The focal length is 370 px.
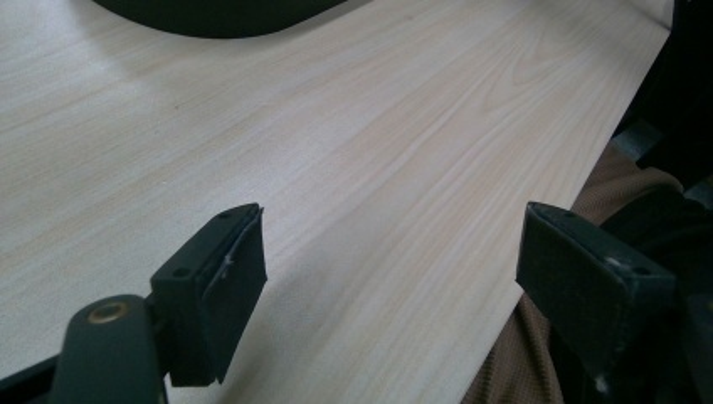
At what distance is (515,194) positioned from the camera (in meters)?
0.193

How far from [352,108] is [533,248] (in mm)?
124

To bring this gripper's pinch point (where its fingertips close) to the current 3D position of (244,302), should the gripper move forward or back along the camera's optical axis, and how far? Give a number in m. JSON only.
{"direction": "back", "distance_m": 0.028}

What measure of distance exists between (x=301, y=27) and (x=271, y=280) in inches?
5.70

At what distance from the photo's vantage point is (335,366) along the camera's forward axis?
0.428 ft

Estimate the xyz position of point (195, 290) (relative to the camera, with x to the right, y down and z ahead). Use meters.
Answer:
(-0.028, 0.016, 0.064)

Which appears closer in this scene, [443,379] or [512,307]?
[443,379]

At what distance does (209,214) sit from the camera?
0.143 m

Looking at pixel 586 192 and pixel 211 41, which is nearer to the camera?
pixel 211 41

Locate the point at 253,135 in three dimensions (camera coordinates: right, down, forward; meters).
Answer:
(-0.047, -0.030, 0.165)

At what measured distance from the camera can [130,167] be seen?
142mm

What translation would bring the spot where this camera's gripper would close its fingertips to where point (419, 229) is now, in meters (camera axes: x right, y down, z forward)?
(0.019, 0.005, 0.053)

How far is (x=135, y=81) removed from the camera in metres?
0.160

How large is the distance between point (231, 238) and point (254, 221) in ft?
0.039

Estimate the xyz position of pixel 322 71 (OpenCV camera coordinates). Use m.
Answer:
(-0.019, -0.070, 0.195)

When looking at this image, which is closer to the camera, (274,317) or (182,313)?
(182,313)

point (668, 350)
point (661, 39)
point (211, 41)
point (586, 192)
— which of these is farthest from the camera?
point (661, 39)

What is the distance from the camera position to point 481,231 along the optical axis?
0.176 meters

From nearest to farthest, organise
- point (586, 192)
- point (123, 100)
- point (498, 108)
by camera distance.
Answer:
point (123, 100), point (498, 108), point (586, 192)

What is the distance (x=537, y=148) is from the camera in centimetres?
21.4

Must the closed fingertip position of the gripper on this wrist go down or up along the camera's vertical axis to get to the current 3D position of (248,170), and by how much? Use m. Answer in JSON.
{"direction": "up", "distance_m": 0.021}

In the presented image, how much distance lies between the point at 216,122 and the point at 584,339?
0.154 metres

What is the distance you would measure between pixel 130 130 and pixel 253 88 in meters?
0.057

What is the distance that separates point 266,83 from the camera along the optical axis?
0.593 feet

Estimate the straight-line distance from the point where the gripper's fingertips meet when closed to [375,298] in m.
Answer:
0.045

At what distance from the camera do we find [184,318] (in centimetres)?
6.5
